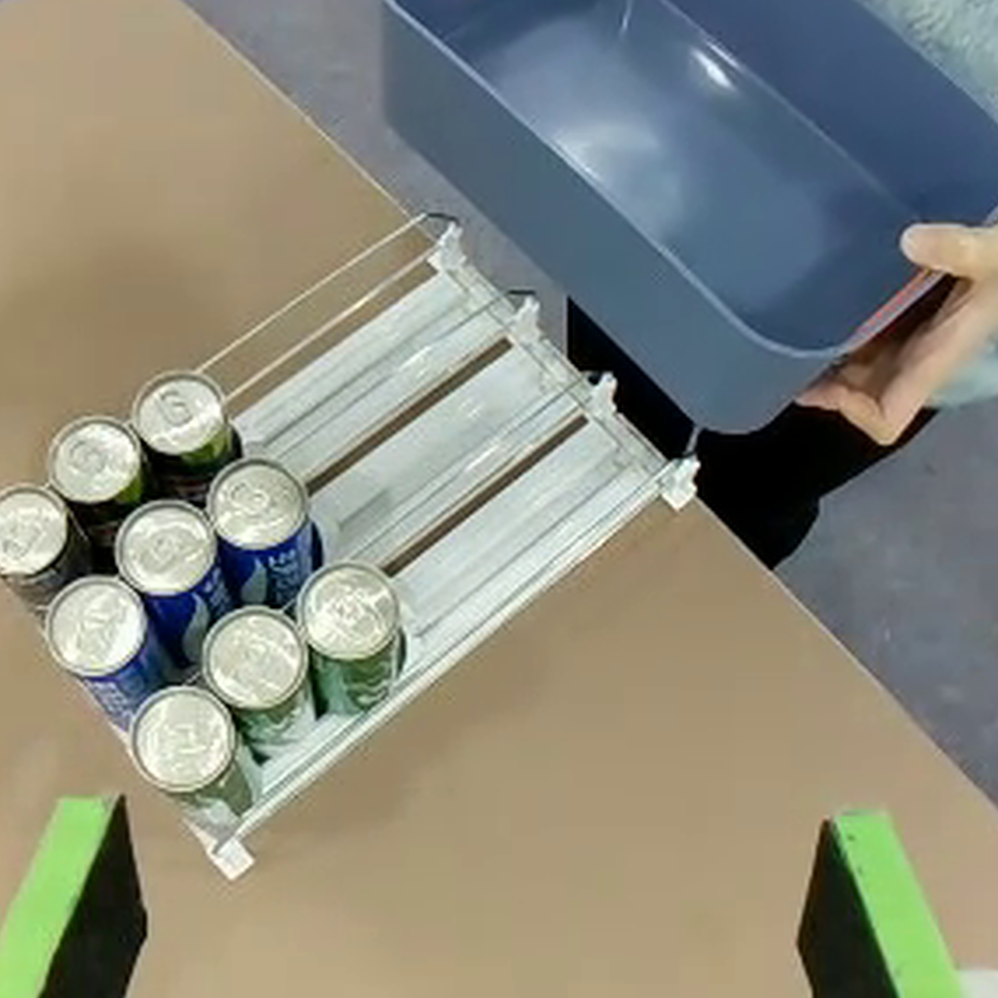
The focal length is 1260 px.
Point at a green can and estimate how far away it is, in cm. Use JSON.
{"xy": [351, 607], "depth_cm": 62.1}
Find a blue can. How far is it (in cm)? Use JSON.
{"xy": [257, 506], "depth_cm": 63.9}
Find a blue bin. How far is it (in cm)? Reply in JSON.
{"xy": [653, 92], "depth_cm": 66.6}
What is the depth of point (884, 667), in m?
1.729
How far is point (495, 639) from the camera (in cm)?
76.2
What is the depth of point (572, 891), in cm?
70.3
